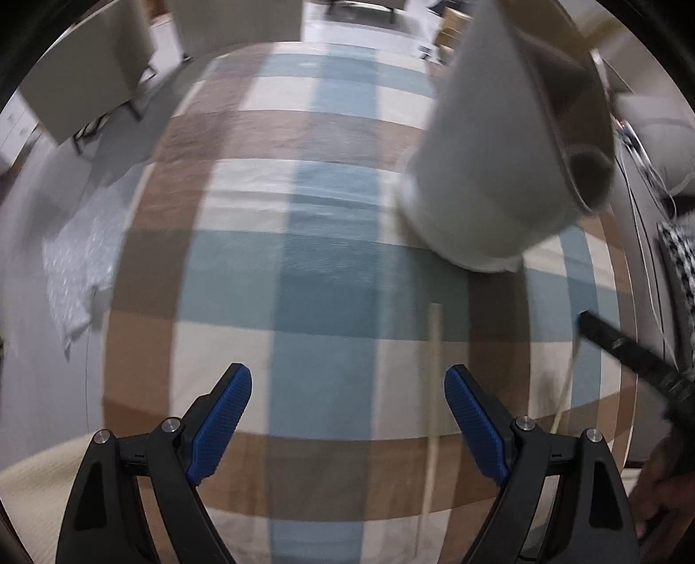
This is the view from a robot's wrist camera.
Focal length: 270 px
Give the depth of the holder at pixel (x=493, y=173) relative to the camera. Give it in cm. 9.9 centimeters
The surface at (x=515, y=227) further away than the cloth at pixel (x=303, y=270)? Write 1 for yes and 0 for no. 0
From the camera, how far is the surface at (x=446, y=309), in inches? 6.8 inches
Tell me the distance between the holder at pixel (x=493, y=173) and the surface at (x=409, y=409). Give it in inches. 5.4 inches
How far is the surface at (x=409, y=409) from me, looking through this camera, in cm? 15.2 centimeters
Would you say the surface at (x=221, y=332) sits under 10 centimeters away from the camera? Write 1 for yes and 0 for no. 0
